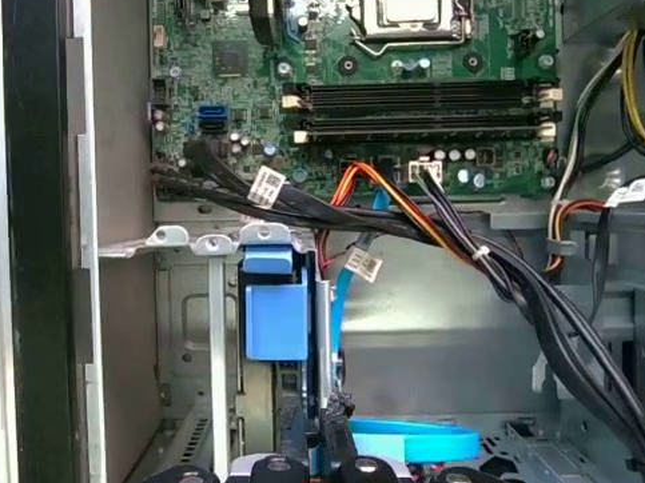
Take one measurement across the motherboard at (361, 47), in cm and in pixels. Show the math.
Real size ≈ 24.4 cm
Opposite edges: (152, 47), (556, 47)
Size in pixels = 556 − 152 = 404 px
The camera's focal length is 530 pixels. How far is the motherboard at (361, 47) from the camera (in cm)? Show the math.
Depth = focal length × real size / size in pixels = 530 × 24.4 / 404 = 32.0 cm
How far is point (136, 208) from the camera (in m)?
0.289
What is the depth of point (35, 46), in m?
0.166
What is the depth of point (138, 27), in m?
0.303
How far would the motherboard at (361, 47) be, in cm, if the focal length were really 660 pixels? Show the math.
Depth = focal length × real size / size in pixels = 660 × 24.4 / 404 = 39.9 cm
